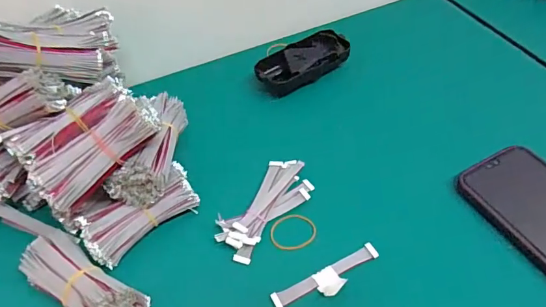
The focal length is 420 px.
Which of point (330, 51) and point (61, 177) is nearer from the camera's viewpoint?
point (61, 177)

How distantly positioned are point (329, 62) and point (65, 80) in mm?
274

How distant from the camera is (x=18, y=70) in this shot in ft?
1.071

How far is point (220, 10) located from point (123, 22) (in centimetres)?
12.0

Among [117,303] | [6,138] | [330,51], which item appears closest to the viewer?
[117,303]

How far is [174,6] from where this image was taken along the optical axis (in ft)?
1.696

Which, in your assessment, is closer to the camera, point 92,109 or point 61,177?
point 61,177

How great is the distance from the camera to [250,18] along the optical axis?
548 millimetres

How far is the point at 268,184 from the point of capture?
0.386 m

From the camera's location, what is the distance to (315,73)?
0.479 m

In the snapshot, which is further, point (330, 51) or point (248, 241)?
point (330, 51)

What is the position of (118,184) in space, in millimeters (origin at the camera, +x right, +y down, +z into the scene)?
(-123, 25, 337)

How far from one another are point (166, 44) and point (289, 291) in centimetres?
33.8

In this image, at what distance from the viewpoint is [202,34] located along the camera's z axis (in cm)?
53.3

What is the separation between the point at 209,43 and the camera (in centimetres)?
53.7

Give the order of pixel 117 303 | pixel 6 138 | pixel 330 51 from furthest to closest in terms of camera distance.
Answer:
pixel 330 51 > pixel 6 138 > pixel 117 303

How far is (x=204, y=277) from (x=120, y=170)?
108 millimetres

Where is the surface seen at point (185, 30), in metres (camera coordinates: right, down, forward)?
(-0.108, -0.152, 0.524)

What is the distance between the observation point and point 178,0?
20.41 inches

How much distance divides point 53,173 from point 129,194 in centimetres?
5.8

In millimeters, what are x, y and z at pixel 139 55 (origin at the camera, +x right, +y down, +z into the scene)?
(-157, -116, 500)

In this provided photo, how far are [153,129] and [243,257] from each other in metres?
0.124

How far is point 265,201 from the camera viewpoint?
14.67 inches
